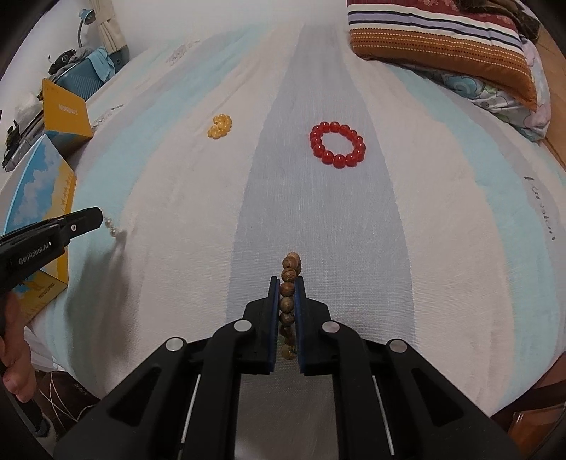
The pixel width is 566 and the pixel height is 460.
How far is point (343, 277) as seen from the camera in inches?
6.46

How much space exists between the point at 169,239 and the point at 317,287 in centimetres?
13.9

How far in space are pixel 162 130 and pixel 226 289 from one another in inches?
11.48

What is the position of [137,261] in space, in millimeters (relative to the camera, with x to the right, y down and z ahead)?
(-146, 30, 171)

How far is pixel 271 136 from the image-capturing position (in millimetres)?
253

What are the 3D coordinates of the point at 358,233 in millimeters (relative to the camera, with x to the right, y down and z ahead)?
(61, 3, 183)

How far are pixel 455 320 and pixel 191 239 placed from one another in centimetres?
24.7

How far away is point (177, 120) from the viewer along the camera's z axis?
0.299 meters

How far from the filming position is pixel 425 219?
18.7 cm

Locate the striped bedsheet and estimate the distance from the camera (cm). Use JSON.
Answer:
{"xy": [197, 197], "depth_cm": 20.6}

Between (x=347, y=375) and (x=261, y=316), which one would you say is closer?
(x=347, y=375)

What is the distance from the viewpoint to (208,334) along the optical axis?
14.3cm

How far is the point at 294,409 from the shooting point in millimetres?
115

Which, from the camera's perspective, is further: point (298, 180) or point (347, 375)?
point (298, 180)

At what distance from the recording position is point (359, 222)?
188 mm

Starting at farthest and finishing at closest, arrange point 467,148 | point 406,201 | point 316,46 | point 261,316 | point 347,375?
point 316,46, point 467,148, point 406,201, point 261,316, point 347,375

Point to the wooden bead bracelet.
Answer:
[288,286]

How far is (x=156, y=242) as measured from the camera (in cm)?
18.1

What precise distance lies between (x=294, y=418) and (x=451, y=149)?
0.378 m
